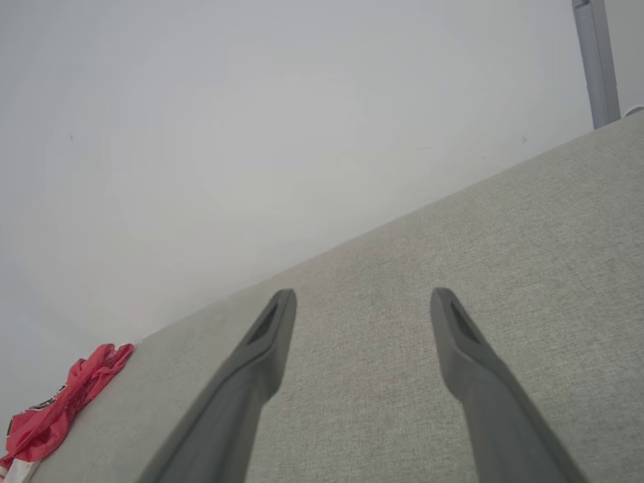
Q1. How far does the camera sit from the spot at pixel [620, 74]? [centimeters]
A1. 47.4 centimeters

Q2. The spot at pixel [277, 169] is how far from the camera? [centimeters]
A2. 59.4 centimeters

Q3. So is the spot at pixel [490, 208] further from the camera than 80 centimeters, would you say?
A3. no

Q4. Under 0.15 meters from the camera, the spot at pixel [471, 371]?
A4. yes

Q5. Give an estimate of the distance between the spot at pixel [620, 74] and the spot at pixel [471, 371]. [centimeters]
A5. 66.5 centimeters

